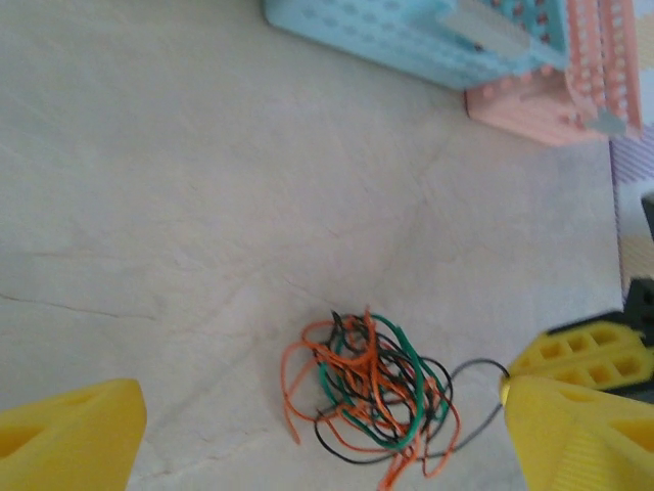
whats the distance gripper tips -> the blue basket at pixel (419, 38)
Give it in cm. Just the number. 22.2
